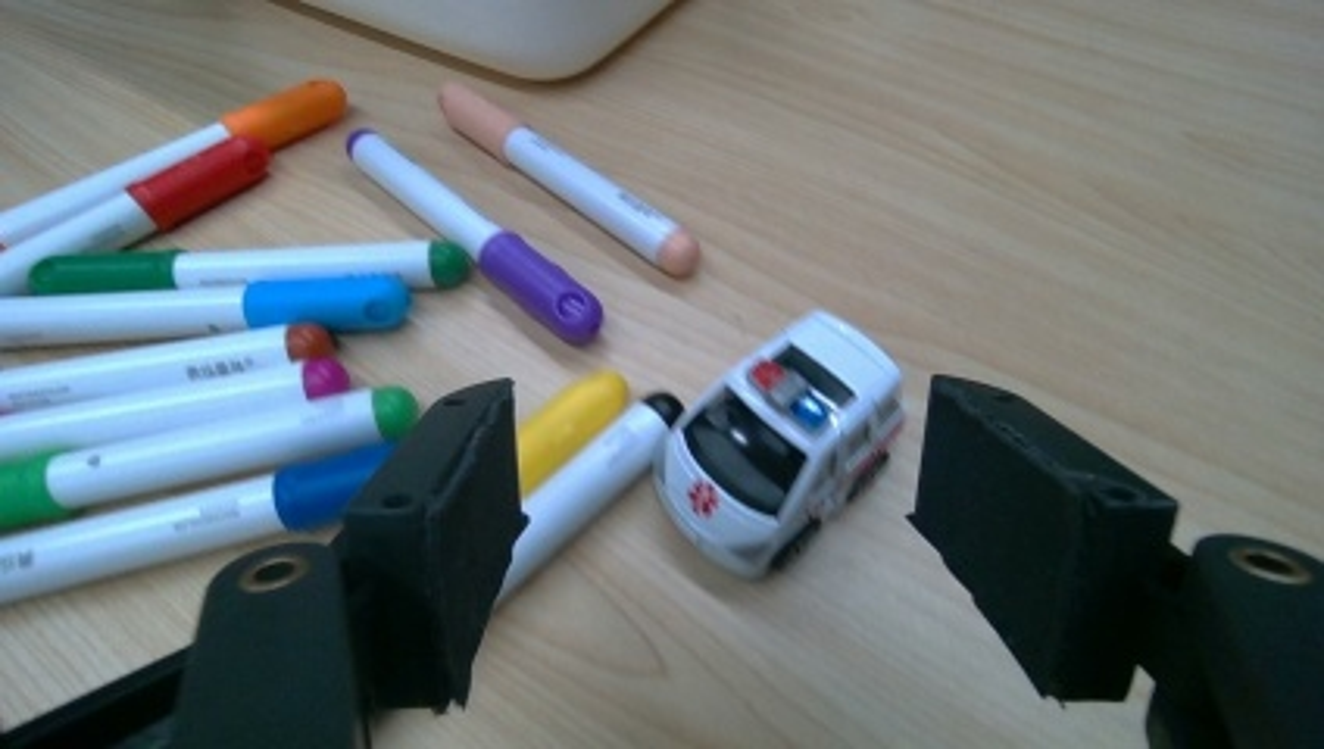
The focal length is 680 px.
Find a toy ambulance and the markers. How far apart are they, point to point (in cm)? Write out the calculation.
Toy ambulance: at (788, 438), depth ≈ 15.2 cm
Markers: at (201, 376), depth ≈ 18.8 cm
Difference across the image ≈ 15.7 cm
Depth difference = 18.8 - 15.2 = 3.6 cm
Distance = sqrt(difference across the image^2 + depth difference^2) = sqrt(15.7^2 + 3.6^2) = 16.1 cm
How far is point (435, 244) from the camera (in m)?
0.220
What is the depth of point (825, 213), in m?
0.246
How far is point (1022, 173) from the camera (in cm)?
26.0
